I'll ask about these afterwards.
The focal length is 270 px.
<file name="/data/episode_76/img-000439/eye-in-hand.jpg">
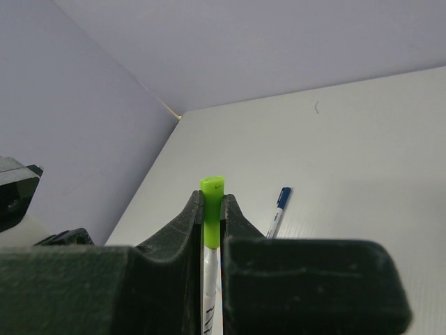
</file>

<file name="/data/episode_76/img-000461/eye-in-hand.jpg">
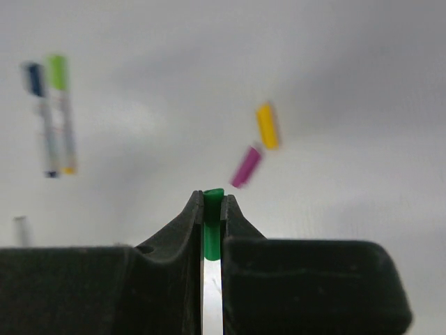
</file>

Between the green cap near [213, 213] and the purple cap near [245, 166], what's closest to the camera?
the green cap
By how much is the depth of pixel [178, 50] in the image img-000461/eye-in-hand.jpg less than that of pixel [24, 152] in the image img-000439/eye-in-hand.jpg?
35.5 cm
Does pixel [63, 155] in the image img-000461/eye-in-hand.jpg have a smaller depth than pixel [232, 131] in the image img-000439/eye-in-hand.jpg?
yes
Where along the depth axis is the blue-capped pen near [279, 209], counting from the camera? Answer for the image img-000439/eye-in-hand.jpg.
roughly 45.8 cm
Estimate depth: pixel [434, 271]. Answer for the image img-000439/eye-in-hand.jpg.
roughly 29.9 cm
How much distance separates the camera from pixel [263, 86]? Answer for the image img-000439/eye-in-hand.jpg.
roughly 65.5 cm
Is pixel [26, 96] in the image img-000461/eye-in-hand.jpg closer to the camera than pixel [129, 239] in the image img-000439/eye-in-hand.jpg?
yes
